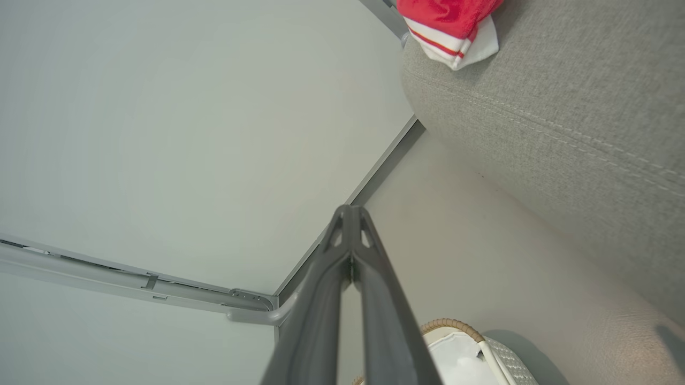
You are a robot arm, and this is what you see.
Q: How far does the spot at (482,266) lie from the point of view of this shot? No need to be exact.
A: ~52 centimeters
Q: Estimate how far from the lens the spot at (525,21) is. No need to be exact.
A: ~20 centimeters
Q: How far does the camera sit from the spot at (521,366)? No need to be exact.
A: ~35 centimeters
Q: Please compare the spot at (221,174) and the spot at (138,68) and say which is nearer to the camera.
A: The spot at (138,68)
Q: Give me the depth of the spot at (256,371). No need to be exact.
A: ~80 centimeters
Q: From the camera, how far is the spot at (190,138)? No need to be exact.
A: ~65 centimeters
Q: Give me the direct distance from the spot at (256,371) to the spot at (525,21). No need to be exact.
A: ~97 centimeters
